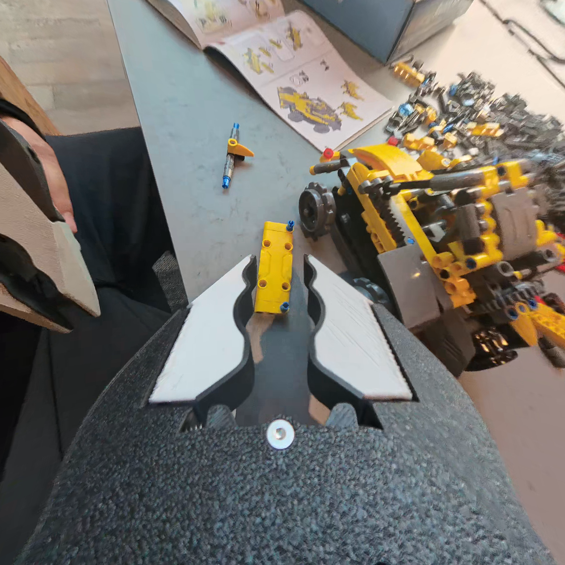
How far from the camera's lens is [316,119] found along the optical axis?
0.242m

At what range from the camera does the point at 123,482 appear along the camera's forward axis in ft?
0.145

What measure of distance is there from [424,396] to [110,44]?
1930mm

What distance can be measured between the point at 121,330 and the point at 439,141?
1.262 feet

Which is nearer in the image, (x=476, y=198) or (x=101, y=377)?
(x=476, y=198)

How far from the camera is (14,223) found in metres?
0.133

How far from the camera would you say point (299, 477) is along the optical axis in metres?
0.045

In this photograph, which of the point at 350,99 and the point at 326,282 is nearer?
the point at 326,282

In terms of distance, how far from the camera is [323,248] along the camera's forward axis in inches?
7.60

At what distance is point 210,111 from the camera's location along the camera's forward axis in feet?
0.736

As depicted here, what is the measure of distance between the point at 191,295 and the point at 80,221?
0.688ft

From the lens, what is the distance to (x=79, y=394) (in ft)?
0.656

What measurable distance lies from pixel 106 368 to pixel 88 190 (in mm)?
212

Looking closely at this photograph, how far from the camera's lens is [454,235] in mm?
138

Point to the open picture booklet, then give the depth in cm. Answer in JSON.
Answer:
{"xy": [293, 70], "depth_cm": 25.3}

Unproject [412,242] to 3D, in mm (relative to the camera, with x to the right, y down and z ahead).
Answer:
(77, -24, 140)

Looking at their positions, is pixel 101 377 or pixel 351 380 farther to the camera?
pixel 101 377

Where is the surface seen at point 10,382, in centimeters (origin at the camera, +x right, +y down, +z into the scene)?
(-19.7, 7.2, 17.2)
